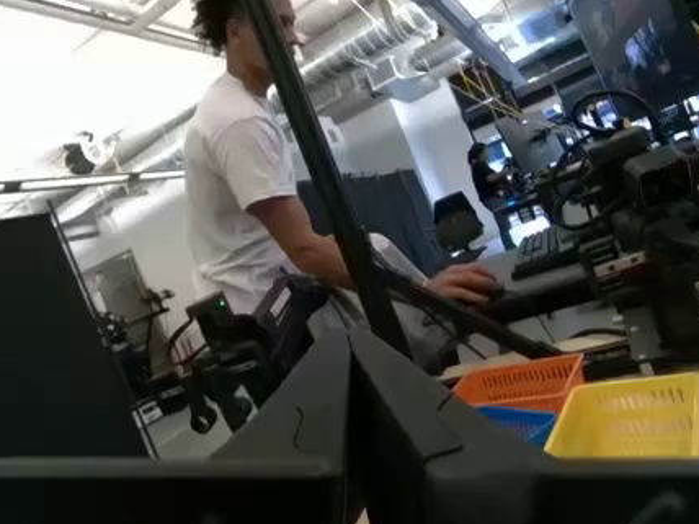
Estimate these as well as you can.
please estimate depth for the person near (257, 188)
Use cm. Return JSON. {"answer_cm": 99}
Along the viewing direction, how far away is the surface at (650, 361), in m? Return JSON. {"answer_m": 0.67}
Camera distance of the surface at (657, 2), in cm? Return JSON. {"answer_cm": 94}
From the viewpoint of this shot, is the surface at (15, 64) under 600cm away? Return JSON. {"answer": true}
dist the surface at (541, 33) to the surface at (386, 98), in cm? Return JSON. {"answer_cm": 149}
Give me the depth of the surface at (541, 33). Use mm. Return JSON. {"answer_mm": 4954}
